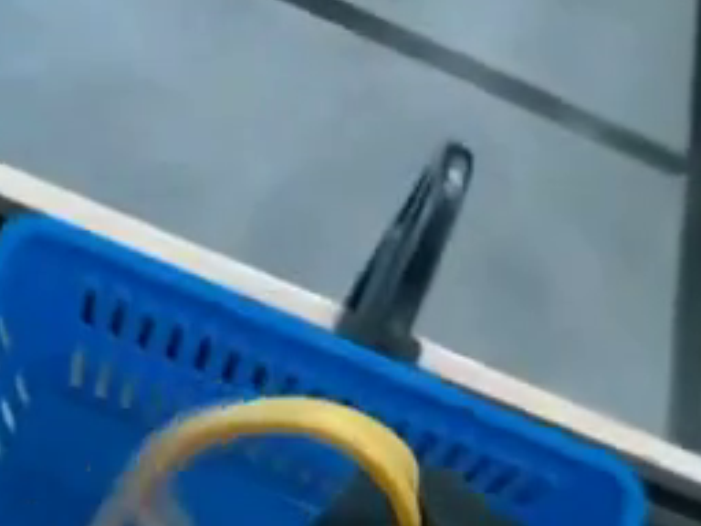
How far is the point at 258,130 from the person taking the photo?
1.519 m

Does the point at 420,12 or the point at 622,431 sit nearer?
the point at 622,431

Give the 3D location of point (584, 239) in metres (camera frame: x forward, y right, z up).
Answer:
(1.614, 0.417, 0.038)

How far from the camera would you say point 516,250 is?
1.548 meters

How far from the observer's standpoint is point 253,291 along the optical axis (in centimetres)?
25.5

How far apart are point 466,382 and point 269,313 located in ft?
0.262

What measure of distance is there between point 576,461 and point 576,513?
17 millimetres

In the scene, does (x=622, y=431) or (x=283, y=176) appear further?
(x=283, y=176)

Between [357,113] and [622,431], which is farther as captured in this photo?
[357,113]

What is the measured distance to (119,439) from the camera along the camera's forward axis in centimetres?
22.3

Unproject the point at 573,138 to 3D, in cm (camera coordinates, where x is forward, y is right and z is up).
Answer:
(176.7, 43.1, 23.7)

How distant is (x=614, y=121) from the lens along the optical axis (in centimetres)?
184.2

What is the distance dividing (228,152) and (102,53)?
0.275 metres

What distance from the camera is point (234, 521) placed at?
22.1cm

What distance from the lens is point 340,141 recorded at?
1.562m

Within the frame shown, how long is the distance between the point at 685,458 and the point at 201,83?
4.505ft

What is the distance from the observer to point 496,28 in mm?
1891
